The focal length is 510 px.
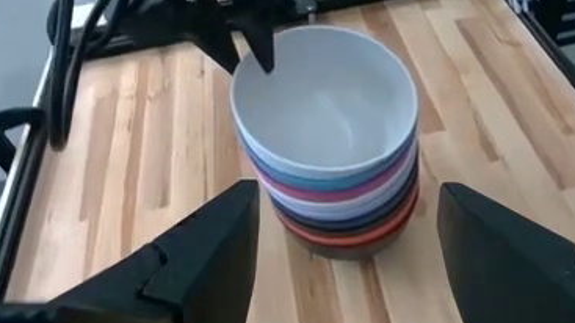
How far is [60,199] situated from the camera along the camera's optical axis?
67.7 cm

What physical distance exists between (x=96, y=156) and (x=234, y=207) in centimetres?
67.6

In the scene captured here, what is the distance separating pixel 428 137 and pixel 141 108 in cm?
42.1

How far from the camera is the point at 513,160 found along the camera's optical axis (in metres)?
0.597

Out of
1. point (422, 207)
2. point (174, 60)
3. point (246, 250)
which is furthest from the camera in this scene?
point (174, 60)

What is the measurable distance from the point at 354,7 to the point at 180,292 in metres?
0.847

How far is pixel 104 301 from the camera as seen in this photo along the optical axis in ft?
0.206

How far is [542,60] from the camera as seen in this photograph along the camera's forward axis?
2.285ft

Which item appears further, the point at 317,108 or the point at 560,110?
the point at 560,110

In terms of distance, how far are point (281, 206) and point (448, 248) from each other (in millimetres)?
356

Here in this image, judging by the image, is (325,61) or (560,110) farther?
(560,110)

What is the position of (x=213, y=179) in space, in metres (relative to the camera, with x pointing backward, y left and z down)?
(-0.655, 0.093, 0.022)

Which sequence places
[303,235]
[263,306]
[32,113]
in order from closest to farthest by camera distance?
[303,235] < [263,306] < [32,113]

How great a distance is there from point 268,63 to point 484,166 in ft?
1.029

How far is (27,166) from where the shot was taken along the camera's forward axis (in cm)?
70.9

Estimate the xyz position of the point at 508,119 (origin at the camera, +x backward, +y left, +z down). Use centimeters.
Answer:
(-63.8, -28.5, -5.3)

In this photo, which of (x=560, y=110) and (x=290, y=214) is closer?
(x=290, y=214)

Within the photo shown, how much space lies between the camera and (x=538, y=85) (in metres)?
0.667

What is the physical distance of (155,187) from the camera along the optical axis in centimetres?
66.3

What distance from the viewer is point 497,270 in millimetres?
78

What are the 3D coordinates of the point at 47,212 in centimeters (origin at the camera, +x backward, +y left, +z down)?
(-66.6, 30.4, 6.4)

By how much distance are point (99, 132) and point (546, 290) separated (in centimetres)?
75.2

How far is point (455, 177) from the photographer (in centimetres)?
59.5
